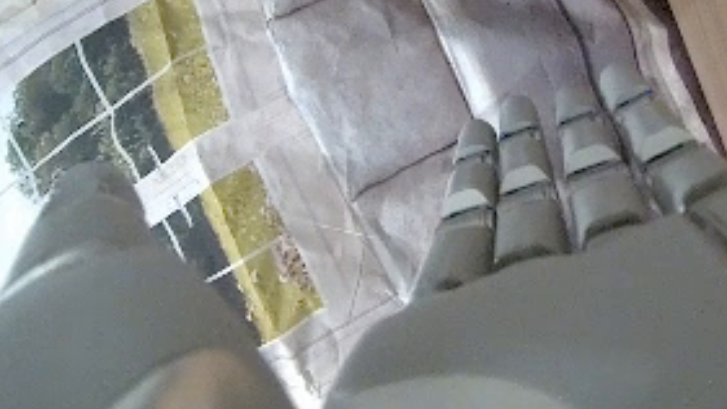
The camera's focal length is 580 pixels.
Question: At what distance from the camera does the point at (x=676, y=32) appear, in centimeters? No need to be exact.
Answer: 49 cm

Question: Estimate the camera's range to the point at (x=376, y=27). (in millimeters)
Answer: 541 mm

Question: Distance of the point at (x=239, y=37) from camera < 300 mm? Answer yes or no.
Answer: no

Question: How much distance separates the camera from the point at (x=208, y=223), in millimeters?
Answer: 592 mm

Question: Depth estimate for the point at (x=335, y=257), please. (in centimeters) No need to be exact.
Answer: 58 cm

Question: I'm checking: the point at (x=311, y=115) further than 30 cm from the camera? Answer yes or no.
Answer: yes

